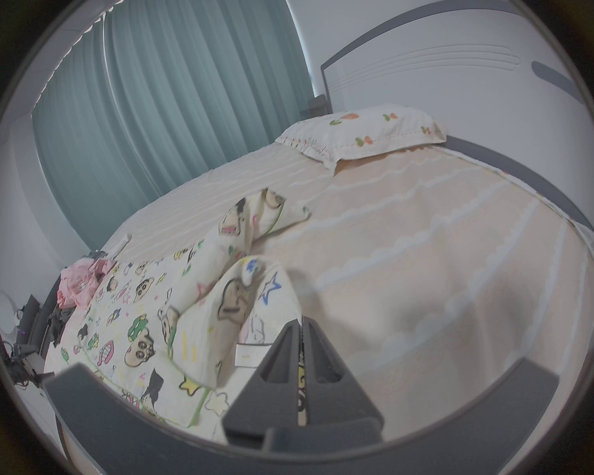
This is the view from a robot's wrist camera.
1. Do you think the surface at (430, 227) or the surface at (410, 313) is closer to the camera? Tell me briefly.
The surface at (410, 313), by the look of it.
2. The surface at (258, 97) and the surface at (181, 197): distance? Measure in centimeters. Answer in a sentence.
They're about 105.9 centimeters apart.
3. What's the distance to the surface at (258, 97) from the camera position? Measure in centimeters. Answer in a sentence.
Its depth is about 103.3 centimeters.
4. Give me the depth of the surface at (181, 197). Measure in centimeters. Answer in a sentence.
I'd estimate 64.8 centimeters.
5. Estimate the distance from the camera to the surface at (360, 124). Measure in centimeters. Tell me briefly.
31.4 centimeters.
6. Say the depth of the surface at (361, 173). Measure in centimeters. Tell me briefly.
Approximately 28.9 centimeters.
